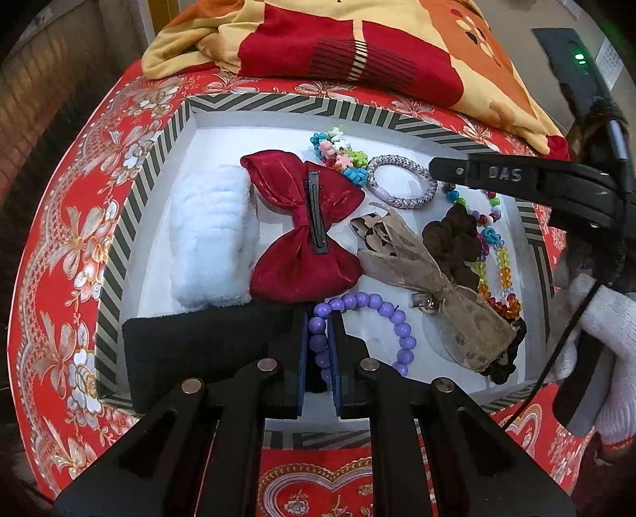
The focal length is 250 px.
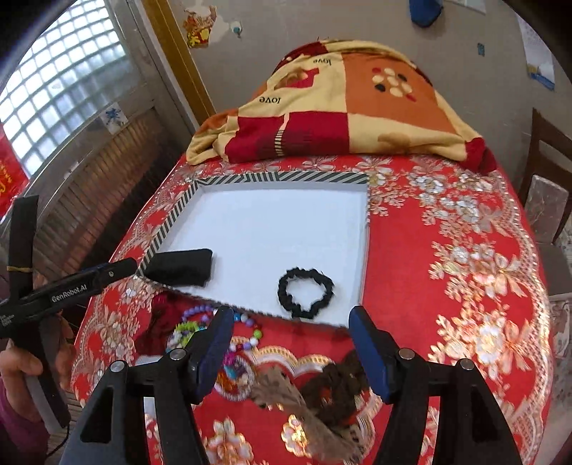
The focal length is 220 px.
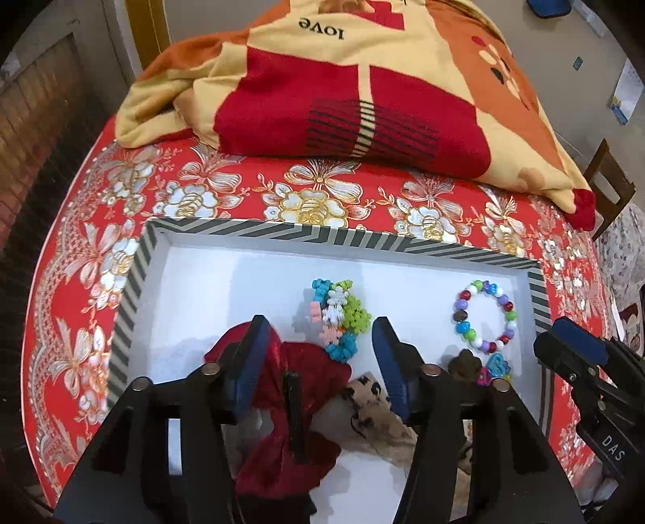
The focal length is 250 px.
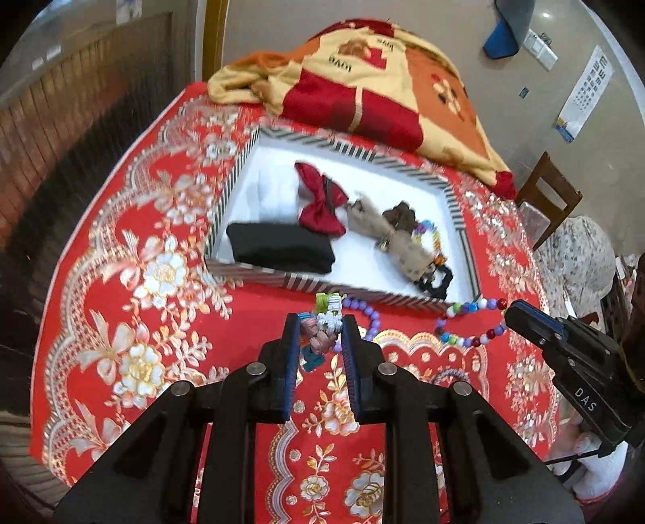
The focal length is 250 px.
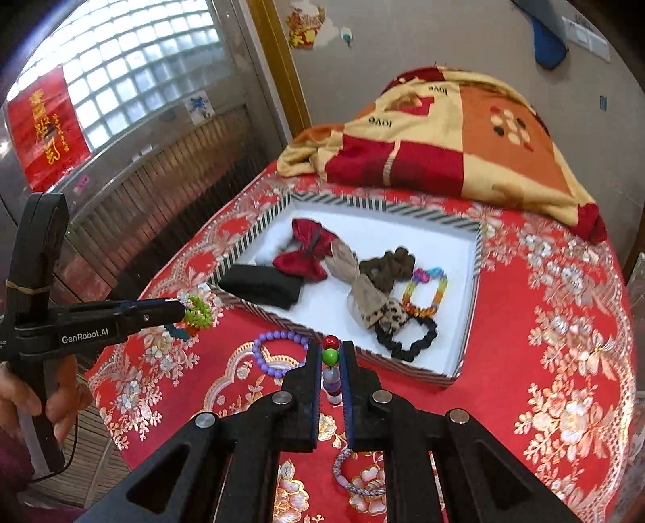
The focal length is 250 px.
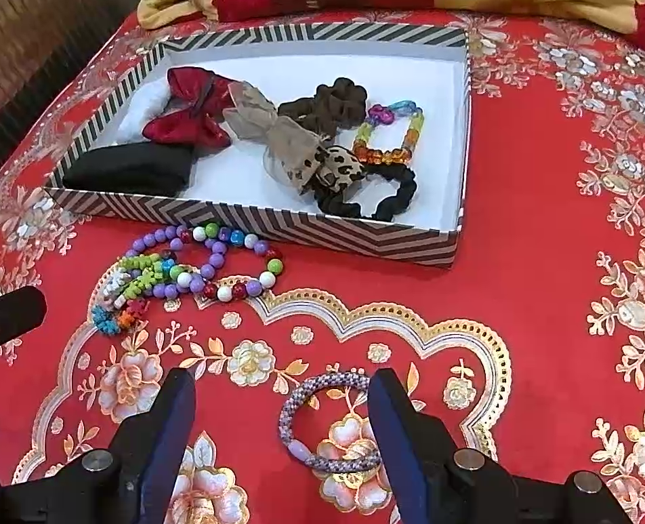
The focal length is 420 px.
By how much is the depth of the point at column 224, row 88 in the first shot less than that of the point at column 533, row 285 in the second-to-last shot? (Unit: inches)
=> 1.5 inches
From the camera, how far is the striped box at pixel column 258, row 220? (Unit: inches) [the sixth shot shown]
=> 9.8 inches
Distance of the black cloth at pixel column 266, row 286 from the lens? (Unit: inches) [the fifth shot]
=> 12.2 inches
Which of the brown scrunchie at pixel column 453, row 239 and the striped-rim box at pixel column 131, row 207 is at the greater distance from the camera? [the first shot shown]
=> the brown scrunchie
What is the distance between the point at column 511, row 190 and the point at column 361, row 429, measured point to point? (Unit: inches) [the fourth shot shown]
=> 24.7 inches
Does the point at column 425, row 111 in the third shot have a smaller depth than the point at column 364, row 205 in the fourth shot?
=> yep
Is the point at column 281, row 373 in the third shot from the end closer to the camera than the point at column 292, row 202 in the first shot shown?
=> yep
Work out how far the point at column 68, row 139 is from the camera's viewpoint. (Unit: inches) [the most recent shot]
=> 15.9 inches
